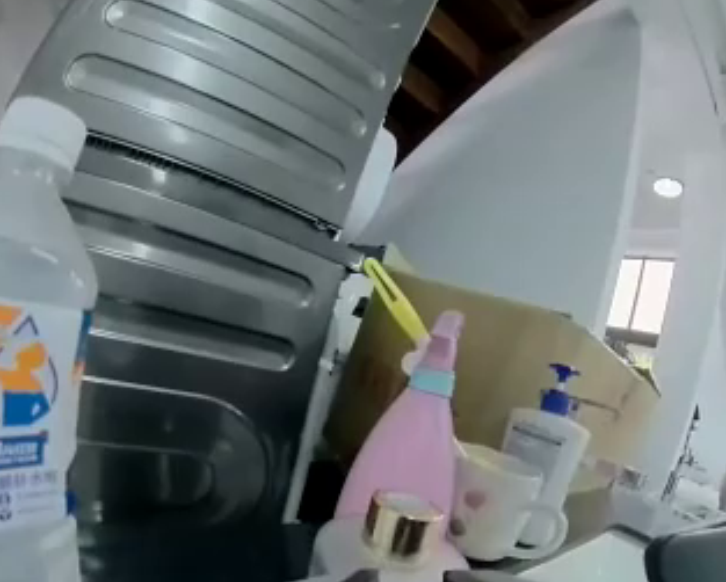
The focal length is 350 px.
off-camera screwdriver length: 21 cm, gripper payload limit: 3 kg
Q1. Can you tell me which is farther away, the small bottle at x=402, y=534 or the point at x=420, y=191?
A1. point at x=420, y=191

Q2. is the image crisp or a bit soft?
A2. It's a bit soft, with fine details like the label text blurred.

Q3. Find the depth of the point at x=636, y=335. I need it in cm. Just the number.
A3. 439.7

Q4. How much is the distance from the point at x=420, y=191 to the small bottle at x=402, y=534 (cm)? Just the number.
A4. 195.2

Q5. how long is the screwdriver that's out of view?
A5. The screwdriver is 21 cm long.

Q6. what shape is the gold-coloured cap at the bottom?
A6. a short cylinder

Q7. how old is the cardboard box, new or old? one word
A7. Unknown

